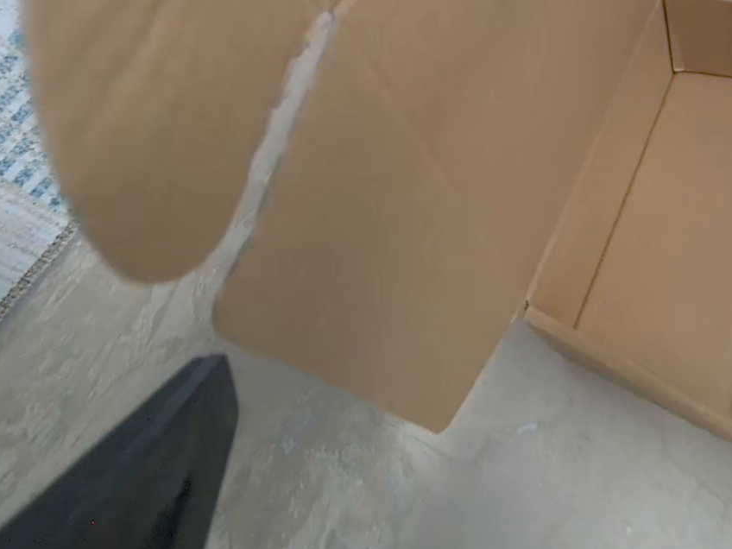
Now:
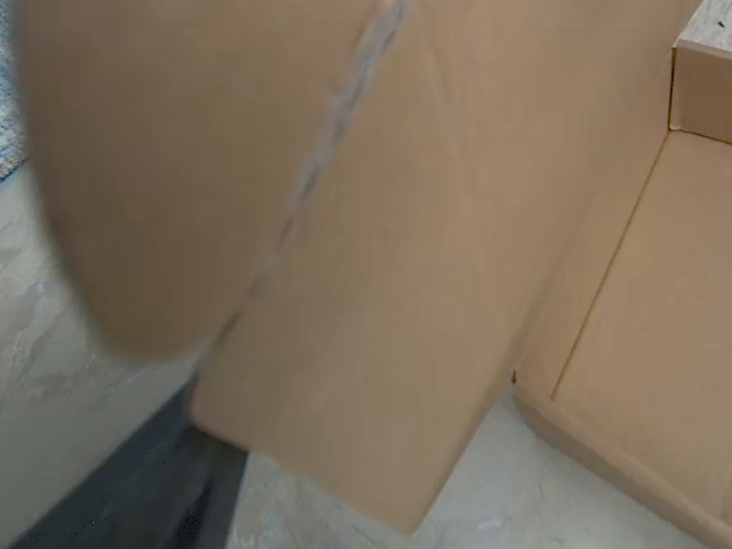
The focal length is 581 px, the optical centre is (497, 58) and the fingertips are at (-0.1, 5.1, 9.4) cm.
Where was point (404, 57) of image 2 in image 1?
[339, 68]
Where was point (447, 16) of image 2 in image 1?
[374, 30]
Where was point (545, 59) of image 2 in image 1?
[491, 31]
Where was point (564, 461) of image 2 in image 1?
[589, 375]
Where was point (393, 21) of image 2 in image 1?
[321, 45]
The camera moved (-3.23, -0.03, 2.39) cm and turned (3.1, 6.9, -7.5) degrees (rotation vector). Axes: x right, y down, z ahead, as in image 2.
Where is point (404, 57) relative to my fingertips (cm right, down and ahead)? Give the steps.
In image 1: (339, 68)
Lens distortion: small
Corrected for the turn = (339, 68) rotated by (-3.1, -6.9, 7.5) degrees = (259, 74)
Shift in x = 259 − 404 = -145 px
Pixels from centre = 259 − 497 = -238 px
Depth = (focal length × move right − pixels from centre × move ahead) ÷ shift = (581 × (-3.23) − (-238) × 2.39) ÷ (-145) = (-1876.63 − (-568.82)) ÷ (-145) = -1307.81 ÷ (-145) = 9.0 cm
Right of the camera = (x − centre x) × depth ÷ focal length = (404 − 497) × 9.0 ÷ 581 = -1.4 cm
Down from the camera = (y − centre y) × depth ÷ focal length = (57 − 58) × 9.0 ÷ 581 = 0.0 cm
From the fingertips = (right, down, depth) − fingertips = (-1.4, 0.0, 9.0) − (-0.1, 5.1, 9.4) = (-1.3, -5.1, -0.4) cm
Would the fingertips close on that exact spot? no
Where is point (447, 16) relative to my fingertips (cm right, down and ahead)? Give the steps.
In image 1: (374, 30)
Lens distortion: small
Corrected for the turn = (374, 30) rotated by (-3.1, -6.9, 7.5) degrees = (302, 40)
Shift in x = 302 − 447 = -145 px
Pixels from centre = 302 − 497 = -195 px
Depth = (focal length × move right − pixels from centre × move ahead) ÷ shift = (581 × (-3.23) − (-195) × 2.39) ÷ (-145) = (-1876.63 − (-466.05)) ÷ (-145) = -1410.58 ÷ (-145) = 9.7 cm
Right of the camera = (x − centre x) × depth ÷ focal length = (447 − 497) × 9.7 ÷ 581 = -0.8 cm
Down from the camera = (y − centre y) × depth ÷ focal length = (16 − 58) × 9.7 ÷ 581 = -0.7 cm
From the fingertips = (right, down, depth) − fingertips = (-0.8, -0.7, 9.7) − (-0.1, 5.1, 9.4) = (-0.7, -5.8, 0.3) cm
Would the fingertips close on that exact spot? no
